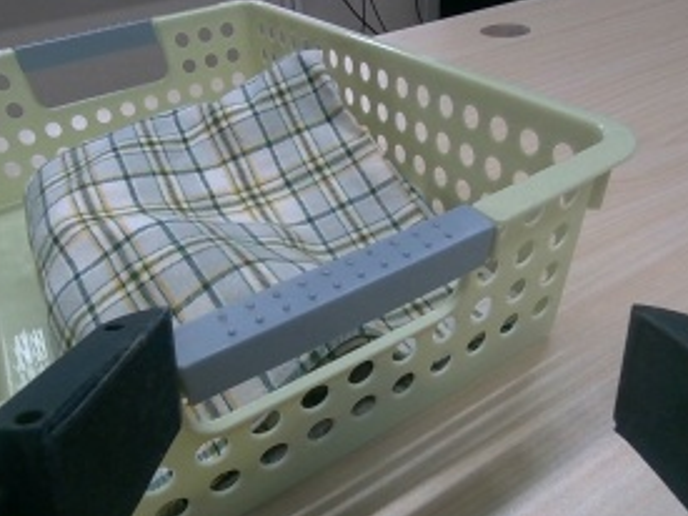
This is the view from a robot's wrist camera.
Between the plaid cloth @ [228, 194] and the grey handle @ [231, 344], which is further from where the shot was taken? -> the plaid cloth
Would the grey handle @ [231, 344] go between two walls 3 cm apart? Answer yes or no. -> yes
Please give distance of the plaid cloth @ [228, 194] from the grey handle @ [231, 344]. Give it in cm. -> 15 cm
